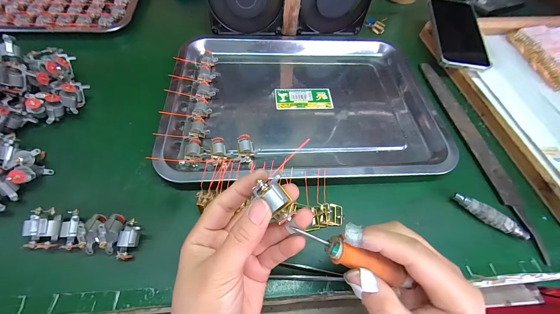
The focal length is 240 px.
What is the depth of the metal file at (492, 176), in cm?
31.5
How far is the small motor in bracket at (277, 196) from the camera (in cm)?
16.8
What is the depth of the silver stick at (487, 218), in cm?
25.3
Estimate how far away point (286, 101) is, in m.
0.331
